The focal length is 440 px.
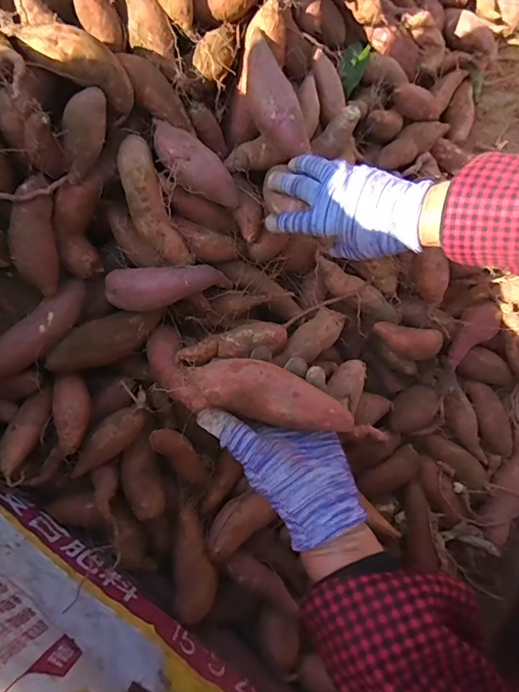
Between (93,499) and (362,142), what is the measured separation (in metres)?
0.550

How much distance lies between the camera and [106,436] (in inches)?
17.83

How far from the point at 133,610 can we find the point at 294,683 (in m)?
0.198

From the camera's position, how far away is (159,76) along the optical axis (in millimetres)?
423

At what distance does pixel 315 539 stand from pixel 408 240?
264mm

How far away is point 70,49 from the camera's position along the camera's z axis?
0.360 metres

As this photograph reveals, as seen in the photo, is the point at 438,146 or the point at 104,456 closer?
the point at 104,456

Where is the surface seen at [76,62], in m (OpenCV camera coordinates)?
(-0.159, -0.247, 0.367)

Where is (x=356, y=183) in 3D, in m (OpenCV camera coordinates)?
(0.091, -0.152, 0.405)

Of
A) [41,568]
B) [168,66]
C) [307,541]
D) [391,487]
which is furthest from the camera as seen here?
[391,487]

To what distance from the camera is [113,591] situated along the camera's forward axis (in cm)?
41.6

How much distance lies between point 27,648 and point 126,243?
34.5cm

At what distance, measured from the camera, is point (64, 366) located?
448mm

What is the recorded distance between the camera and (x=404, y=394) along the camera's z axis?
0.536m

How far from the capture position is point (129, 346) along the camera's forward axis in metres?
0.470

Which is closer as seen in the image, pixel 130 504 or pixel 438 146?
pixel 130 504

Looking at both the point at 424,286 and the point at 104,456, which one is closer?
the point at 104,456

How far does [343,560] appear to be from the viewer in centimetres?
32.0

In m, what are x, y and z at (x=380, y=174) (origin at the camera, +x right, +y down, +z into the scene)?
(0.114, -0.163, 0.409)

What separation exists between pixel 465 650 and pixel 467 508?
0.815 feet

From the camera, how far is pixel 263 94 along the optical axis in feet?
1.439

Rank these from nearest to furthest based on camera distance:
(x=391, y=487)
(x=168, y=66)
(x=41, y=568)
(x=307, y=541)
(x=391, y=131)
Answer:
(x=307, y=541), (x=41, y=568), (x=168, y=66), (x=391, y=487), (x=391, y=131)

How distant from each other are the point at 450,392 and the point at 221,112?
419mm
